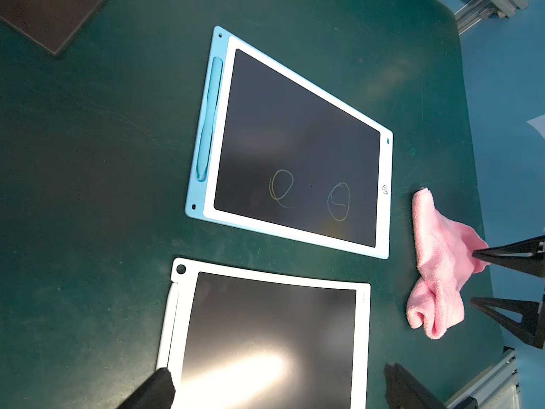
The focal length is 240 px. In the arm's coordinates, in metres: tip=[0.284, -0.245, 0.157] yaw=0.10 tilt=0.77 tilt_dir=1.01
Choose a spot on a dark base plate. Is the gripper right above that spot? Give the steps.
Dark base plate: pixel (40, 22)
Spot straight below the gripper: (201, 295)
Offset right in the picture ~ -0.122 m
Offset up in the picture ~ 0.196 m
Picture right, in the arm's axes = (cos(yaw), sin(yaw)) = (cos(0.10), sin(0.10)) = (0.995, 0.100)
Picture up, in the arm's axes = (-sin(yaw), cos(yaw)) = (-0.100, 0.995)
Move = offset right * picture right + offset up * picture up = -0.122 * (0.995, 0.100) + 0.196 * (-0.100, 0.995) = (-0.141, 0.183) m
Target = tip + move = (0.284, -0.245) + (-0.141, 0.183) = (0.143, -0.062) m
Length of the move = sqrt((-0.141)**2 + 0.183**2) = 0.231 m
Lined up (within 0.02 m)? 0.231 >= 0.02, so no
